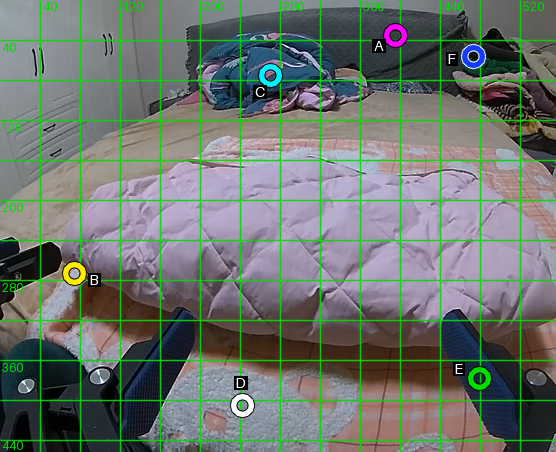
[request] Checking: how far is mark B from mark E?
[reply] Around 0.5 meters.
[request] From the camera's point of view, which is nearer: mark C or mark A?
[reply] Mark C.
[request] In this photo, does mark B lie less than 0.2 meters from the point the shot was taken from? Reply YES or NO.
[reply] NO.
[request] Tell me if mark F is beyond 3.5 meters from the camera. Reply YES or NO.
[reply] NO.
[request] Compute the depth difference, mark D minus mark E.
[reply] Around 0.2 meters.
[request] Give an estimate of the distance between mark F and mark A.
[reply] Around 0.6 meters.
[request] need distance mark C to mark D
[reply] Around 1.4 meters.
